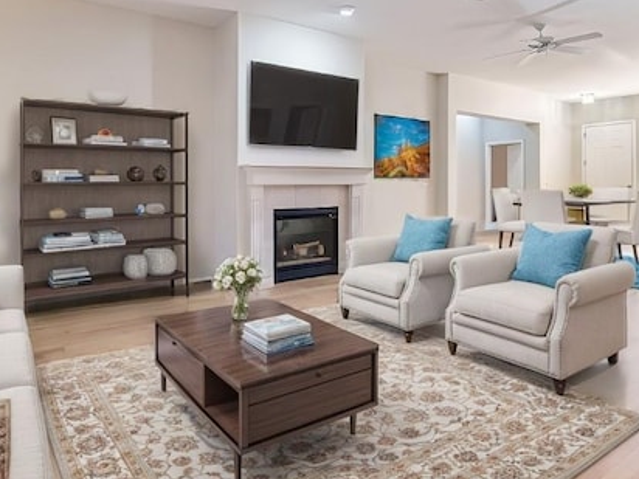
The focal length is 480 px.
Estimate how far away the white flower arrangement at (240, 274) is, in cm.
241.8
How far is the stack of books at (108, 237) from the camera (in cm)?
432.0
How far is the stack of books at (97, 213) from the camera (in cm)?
430.9
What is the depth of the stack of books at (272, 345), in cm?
209.7
